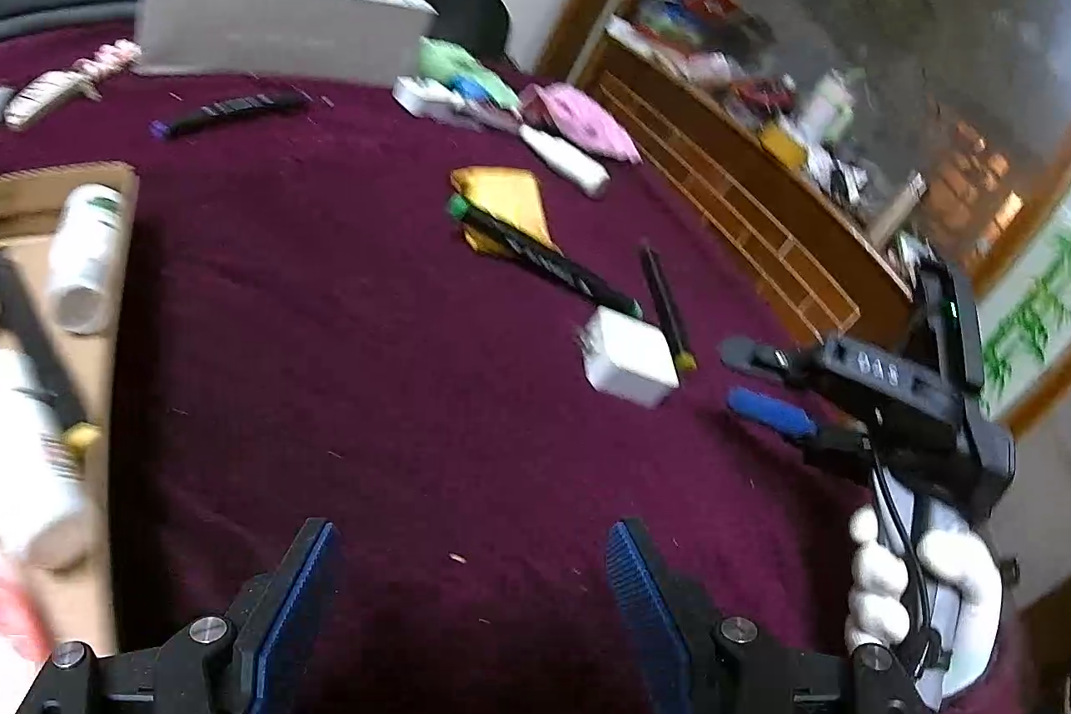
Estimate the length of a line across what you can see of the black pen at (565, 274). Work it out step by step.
Real size ≈ 15.7 cm
Edge pixels: (448, 205), (641, 318)
Size in pixels = √((641 − 448)² + (318 − 205)²) = 224 px
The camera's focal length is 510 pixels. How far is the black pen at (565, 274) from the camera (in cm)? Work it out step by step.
Distance = focal length × real size ÷ size in pixels = 510 × 15.7 ÷ 224 = 35.7 cm
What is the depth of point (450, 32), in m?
1.264
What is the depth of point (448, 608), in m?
0.191
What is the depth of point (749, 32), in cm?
100.7
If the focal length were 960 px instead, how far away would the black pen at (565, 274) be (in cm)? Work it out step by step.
Distance = focal length × real size ÷ size in pixels = 960 × 15.7 ÷ 224 = 67.3 cm
